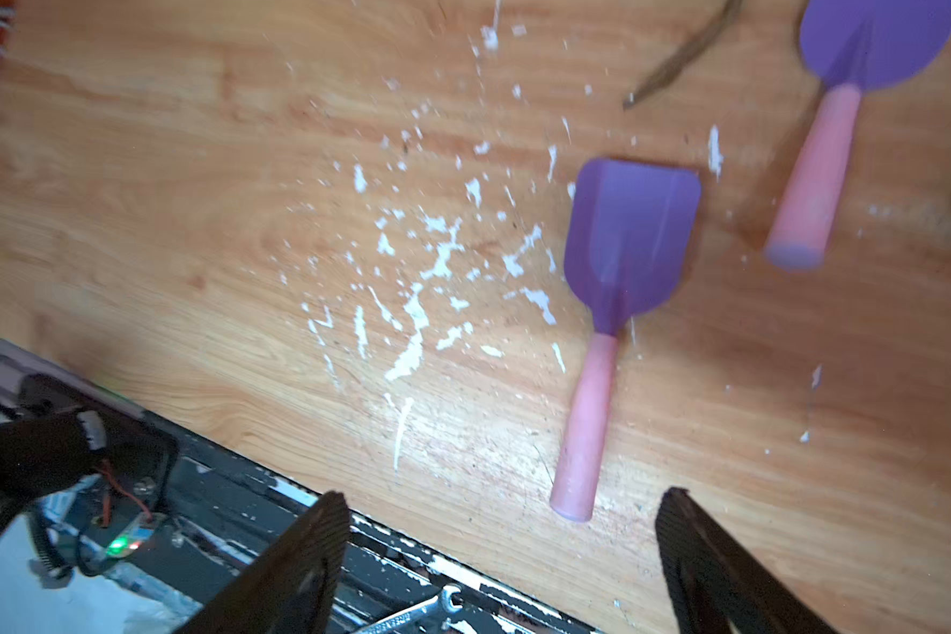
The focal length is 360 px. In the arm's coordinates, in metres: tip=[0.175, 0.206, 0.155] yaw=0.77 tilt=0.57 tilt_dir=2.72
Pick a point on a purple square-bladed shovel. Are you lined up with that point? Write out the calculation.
Purple square-bladed shovel: at (630, 241)
Going straight down, the gripper lands at: (558, 400)
Error right in the image ≈ 0.046 m
Error up in the image ≈ 0.098 m
Image right, in the arm's axes = (cos(yaw), sin(yaw)) = (cos(0.77), sin(0.77)) = (0.718, 0.696)
Image up, in the arm's axes = (-sin(yaw), cos(yaw)) = (-0.696, 0.718)
Move = error right · image right + error up · image up = 0.046 · (0.718, 0.696) + 0.098 · (-0.696, 0.718) = (-0.035, 0.102) m
Goal = tip + move = (0.175, 0.206) + (-0.035, 0.102) = (0.140, 0.308) m
Length of the move = √((-0.035)² + 0.102²) = 0.108 m
Lined up (within 0.02 m)? 0.108 ≥ 0.02, so no
